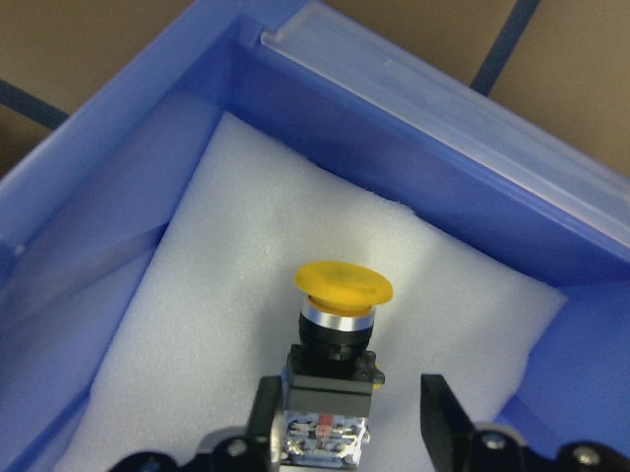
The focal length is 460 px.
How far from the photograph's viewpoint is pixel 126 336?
200 millimetres

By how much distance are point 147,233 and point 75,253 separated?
56mm

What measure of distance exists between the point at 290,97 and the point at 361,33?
0.034m

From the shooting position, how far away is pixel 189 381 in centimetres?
20.5

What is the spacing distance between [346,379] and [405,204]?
7.8cm

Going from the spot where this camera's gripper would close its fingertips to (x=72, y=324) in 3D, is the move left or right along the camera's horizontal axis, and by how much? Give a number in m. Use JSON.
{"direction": "left", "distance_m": 0.085}

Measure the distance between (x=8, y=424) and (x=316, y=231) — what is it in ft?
0.408

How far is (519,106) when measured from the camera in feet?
0.727

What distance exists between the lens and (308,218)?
0.197 metres

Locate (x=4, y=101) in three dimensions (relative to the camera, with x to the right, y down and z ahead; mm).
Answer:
(-143, -61, 208)

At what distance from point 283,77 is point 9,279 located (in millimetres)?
102

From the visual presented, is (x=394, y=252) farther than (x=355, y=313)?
Yes

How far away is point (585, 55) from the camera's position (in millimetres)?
219

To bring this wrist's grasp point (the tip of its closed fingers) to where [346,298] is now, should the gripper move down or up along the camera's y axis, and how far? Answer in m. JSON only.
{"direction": "up", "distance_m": 0.035}

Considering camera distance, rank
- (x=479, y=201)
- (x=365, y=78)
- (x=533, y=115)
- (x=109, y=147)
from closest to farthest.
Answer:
(x=109, y=147) < (x=365, y=78) < (x=479, y=201) < (x=533, y=115)

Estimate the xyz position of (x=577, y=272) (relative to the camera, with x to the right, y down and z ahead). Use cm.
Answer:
(10.9, 1.5, 19.1)

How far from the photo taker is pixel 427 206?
193 millimetres

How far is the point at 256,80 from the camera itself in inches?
6.33

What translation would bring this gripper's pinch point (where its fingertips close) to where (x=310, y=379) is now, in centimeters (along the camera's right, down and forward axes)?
(-1.4, -0.5, 0.8)

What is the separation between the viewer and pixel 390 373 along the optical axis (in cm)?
21.0

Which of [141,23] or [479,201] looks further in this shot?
[141,23]

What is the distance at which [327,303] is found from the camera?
171 millimetres

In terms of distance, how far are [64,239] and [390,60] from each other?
0.119 meters

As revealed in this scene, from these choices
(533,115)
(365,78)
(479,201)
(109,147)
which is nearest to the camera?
(109,147)

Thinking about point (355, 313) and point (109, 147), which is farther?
point (355, 313)

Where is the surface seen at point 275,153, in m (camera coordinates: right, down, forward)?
(-0.018, -0.034, 0.192)

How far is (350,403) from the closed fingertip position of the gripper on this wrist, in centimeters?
1.3
